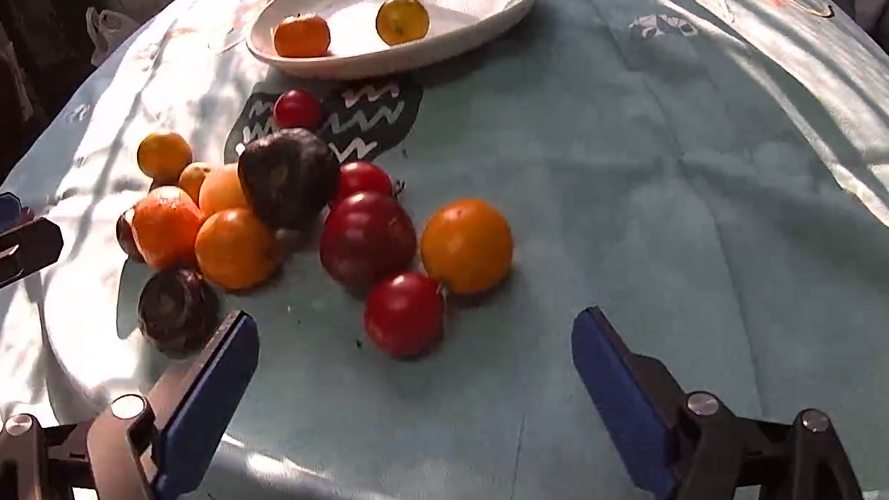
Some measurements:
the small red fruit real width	1.2 inches.
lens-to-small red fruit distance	6.0 inches.
